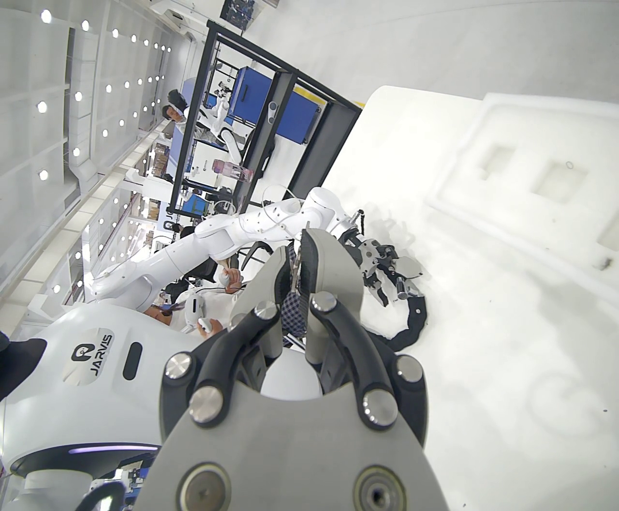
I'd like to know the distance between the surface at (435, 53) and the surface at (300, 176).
Roughly 1.08 metres.
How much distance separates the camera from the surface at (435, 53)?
Roughly 1.24 metres.
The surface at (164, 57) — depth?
Roughly 5.43 metres.
